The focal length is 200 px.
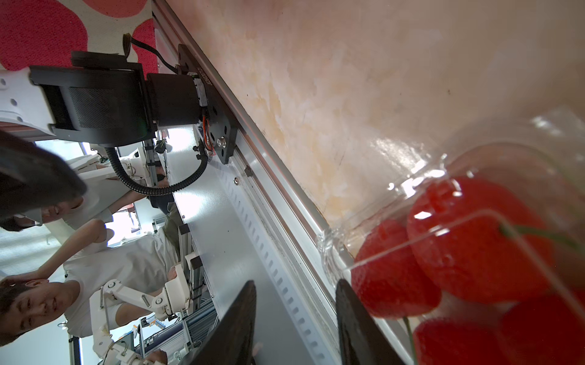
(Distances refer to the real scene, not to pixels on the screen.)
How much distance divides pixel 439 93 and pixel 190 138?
1.323 feet

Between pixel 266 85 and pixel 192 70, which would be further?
pixel 192 70

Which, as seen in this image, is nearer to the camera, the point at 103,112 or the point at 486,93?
the point at 486,93

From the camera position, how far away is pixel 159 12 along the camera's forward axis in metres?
0.384

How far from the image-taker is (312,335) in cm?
20.2

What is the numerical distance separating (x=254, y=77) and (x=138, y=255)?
4.270ft

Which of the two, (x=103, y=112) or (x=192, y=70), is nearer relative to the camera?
(x=103, y=112)

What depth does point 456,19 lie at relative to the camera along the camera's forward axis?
0.256ft

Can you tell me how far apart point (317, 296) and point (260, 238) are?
0.096m

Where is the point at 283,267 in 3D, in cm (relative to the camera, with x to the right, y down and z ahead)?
(-0.9, 8.8, 21.8)

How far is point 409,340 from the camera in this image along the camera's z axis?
121mm

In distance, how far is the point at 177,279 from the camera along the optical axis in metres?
0.754

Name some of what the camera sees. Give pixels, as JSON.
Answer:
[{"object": "berries", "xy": [474, 246]}]

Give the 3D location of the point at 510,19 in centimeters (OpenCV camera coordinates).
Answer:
(7.3, -5.0, 6.8)

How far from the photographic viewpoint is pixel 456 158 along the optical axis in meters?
0.087

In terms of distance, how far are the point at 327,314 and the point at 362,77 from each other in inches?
6.88

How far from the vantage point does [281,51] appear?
0.154 metres

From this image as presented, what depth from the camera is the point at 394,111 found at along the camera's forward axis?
102mm
